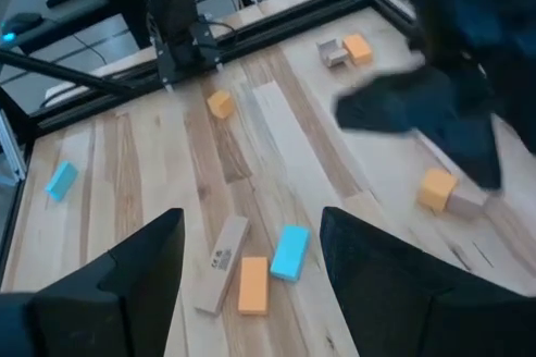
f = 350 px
Q: Of the orange block at (439, 182) and the cyan block at (289, 255), which is nearer to your fingertips?
A: The cyan block.
